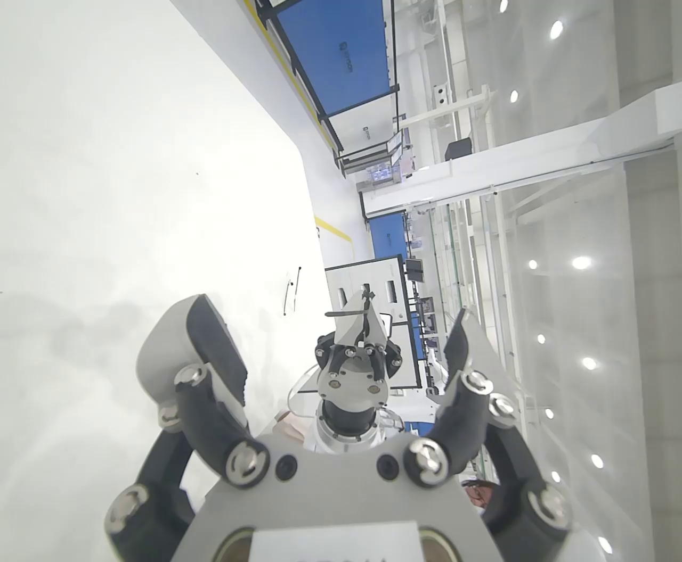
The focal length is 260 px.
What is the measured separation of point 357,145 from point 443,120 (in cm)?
189.7

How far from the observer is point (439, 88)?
12.405 ft

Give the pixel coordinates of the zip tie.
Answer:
(341, 313)

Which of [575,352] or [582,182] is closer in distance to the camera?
[582,182]

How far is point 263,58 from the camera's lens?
164.4 centimetres

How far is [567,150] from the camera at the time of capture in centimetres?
238.7

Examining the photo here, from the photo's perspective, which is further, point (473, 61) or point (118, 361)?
point (473, 61)

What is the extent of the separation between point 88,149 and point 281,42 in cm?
268.3

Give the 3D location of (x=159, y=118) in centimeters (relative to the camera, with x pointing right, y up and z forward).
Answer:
(-20.0, 20.4, 26.7)

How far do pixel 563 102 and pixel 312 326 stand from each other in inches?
158.46

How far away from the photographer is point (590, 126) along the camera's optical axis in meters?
2.240

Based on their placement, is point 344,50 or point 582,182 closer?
point 344,50

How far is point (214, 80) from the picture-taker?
14.19 inches

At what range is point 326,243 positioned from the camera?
92.32 inches

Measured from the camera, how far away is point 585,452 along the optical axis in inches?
120.50

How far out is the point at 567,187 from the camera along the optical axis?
2.913 m

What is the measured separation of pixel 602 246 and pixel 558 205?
0.799 metres

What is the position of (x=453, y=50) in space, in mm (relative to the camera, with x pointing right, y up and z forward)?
(1875, 3962, 3727)
